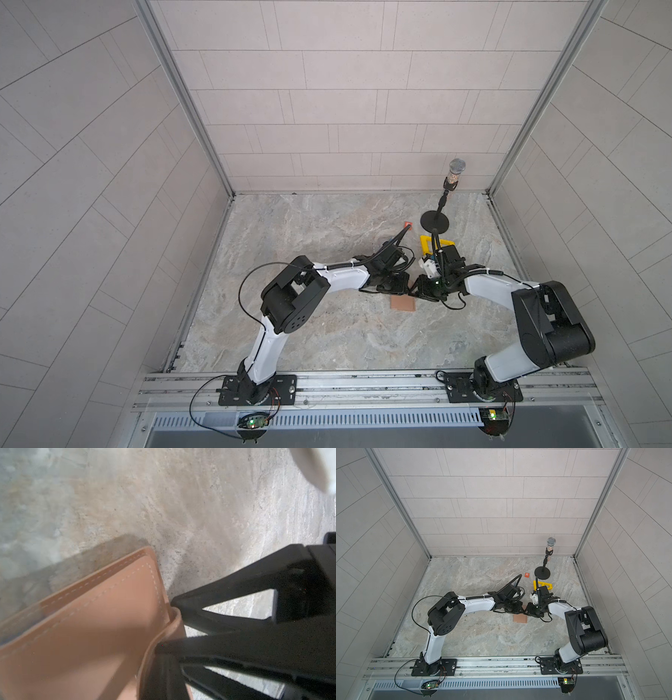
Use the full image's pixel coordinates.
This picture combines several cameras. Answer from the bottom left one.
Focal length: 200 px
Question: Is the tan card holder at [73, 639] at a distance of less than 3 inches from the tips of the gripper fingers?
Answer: Yes.

